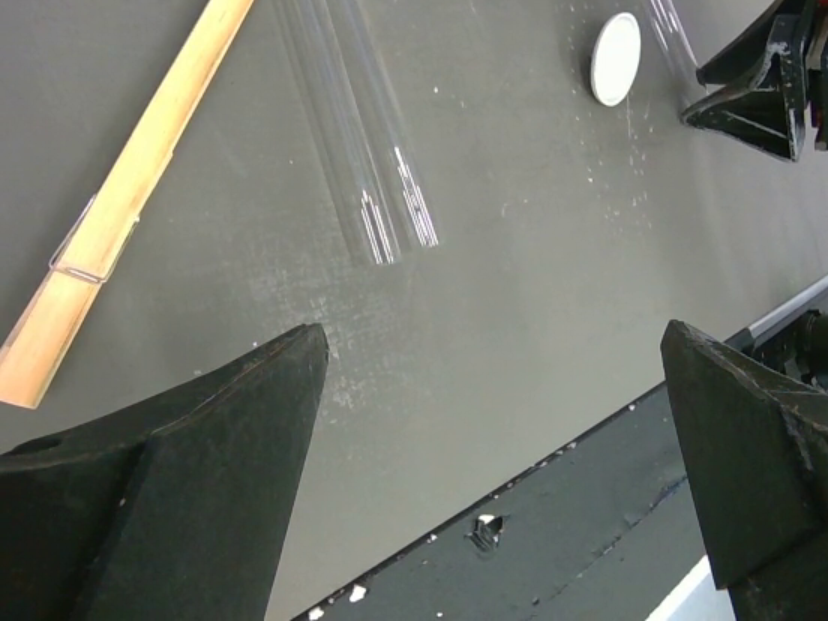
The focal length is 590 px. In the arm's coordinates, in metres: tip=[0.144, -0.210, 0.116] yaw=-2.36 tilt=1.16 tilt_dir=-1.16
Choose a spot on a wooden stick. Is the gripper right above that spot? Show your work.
Wooden stick: at (38, 342)
Where the gripper would land: (320, 342)
Offset right in the picture: about -0.091 m
Offset up in the picture: about -0.002 m
Picture right, in the arm's axes = (cos(yaw), sin(yaw)) = (cos(-2.36), sin(-2.36)) = (-0.710, -0.704)
Picture up, in the arm's axes = (-sin(yaw), cos(yaw)) = (0.704, -0.710)
Move = offset right * picture right + offset up * picture up = -0.091 * (-0.710, -0.704) + (-0.002) * (0.704, -0.710) = (0.063, 0.065) m
Goal = tip + move = (0.144, -0.210) + (0.063, 0.065) = (0.207, -0.145) m
Length of the move = sqrt(0.063^2 + 0.065^2) = 0.091 m
Lined up (within 0.02 m)? 0.091 >= 0.02, so no
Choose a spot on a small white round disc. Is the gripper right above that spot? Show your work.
Small white round disc: at (615, 65)
Where the gripper would land: (320, 342)
Offset right in the picture: about 0.166 m
Offset up in the picture: about 0.163 m
Picture right, in the arm's axes = (cos(yaw), sin(yaw)) = (cos(-2.36), sin(-2.36)) = (-0.710, -0.704)
Picture up, in the arm's axes = (-sin(yaw), cos(yaw)) = (0.704, -0.710)
Move = offset right * picture right + offset up * picture up = 0.166 * (-0.710, -0.704) + 0.163 * (0.704, -0.710) = (-0.003, -0.233) m
Goal = tip + move = (0.144, -0.210) + (-0.003, -0.233) = (0.141, -0.443) m
Length of the move = sqrt((-0.003)^2 + (-0.233)^2) = 0.233 m
Lined up (within 0.02 m)? 0.233 >= 0.02, so no
